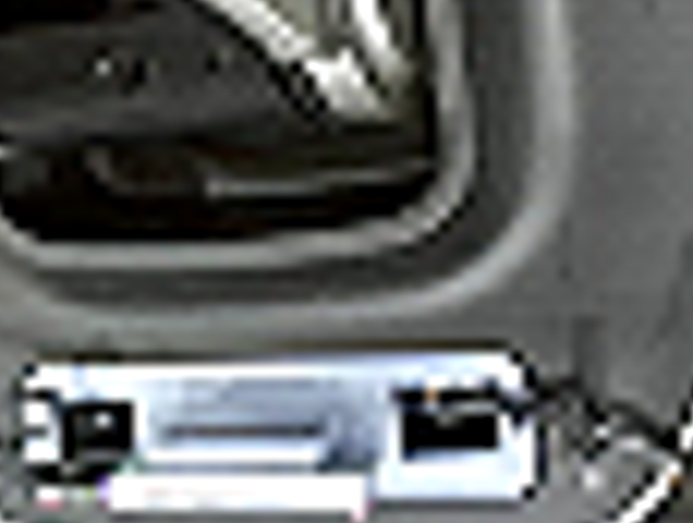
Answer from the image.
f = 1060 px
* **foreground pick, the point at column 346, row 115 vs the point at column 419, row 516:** the point at column 346, row 115
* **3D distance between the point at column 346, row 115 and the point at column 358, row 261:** 3.0 in
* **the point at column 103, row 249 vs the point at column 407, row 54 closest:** the point at column 407, row 54
